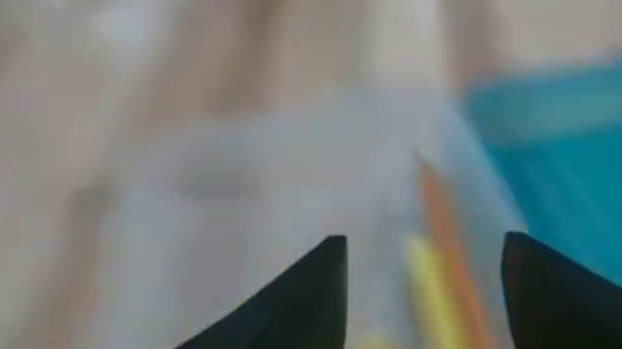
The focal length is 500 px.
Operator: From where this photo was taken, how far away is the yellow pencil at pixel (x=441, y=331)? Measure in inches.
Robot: It's about 6.9 in away.
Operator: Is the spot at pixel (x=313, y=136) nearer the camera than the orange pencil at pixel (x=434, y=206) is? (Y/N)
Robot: N.
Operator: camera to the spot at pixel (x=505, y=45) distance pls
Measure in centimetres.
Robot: 30.2 cm or so.
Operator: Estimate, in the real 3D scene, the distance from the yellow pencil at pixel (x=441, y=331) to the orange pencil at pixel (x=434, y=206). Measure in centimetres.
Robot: Roughly 5.9 cm in a straight line.
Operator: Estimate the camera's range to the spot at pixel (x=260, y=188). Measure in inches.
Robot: About 9.6 in.
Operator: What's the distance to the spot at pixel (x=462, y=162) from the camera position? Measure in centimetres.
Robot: I'd estimate 23.6 cm.
